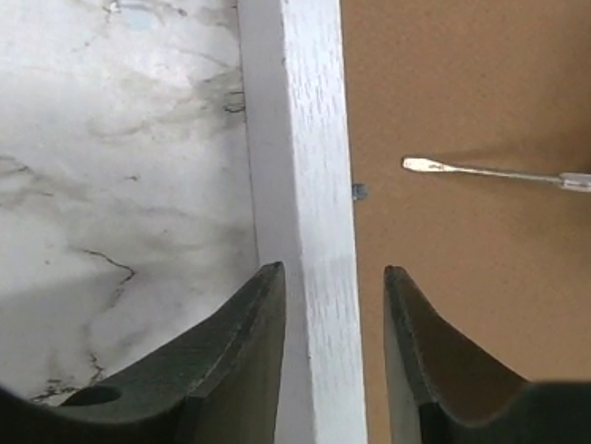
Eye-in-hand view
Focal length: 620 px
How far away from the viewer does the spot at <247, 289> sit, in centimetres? 13.0
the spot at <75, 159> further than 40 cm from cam No
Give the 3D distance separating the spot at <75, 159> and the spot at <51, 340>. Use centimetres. 4.5
